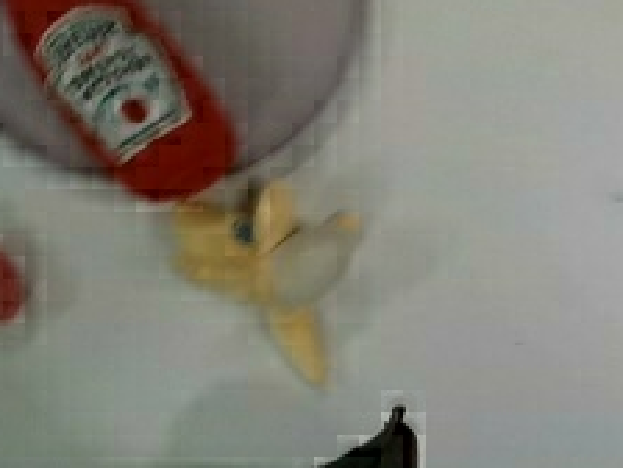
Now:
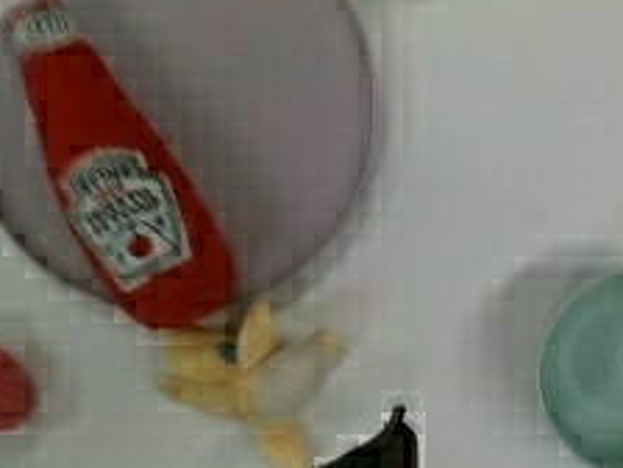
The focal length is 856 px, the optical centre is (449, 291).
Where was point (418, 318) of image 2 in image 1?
out of view
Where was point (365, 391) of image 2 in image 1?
out of view
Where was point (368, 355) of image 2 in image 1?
out of view
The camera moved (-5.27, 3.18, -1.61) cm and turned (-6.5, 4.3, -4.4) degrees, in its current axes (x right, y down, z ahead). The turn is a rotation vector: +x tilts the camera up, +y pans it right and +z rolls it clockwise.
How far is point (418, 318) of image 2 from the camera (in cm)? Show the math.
Match in image 1: out of view, so can't triangulate
Estimated depth ≈ 52.8 cm
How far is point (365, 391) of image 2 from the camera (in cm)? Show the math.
Match in image 1: out of view, so can't triangulate
Estimated depth ≈ 52.7 cm
